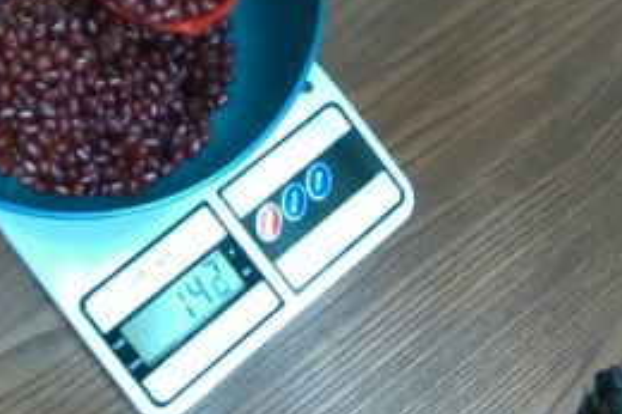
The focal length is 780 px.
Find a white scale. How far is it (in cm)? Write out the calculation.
Location: (185, 278)
Edge pixels: (69, 322), (352, 109)
Apparent span = √((352 − 69)² + (322 − 109)²) = 354 px
True span ≈ 15.1 cm
Distance from the camera = focal length × true span ÷ apparent span = 780 × 15.1 ÷ 354 = 33.3 cm
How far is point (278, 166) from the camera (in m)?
0.335
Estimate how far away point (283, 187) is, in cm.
33.5
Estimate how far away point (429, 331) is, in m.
0.349
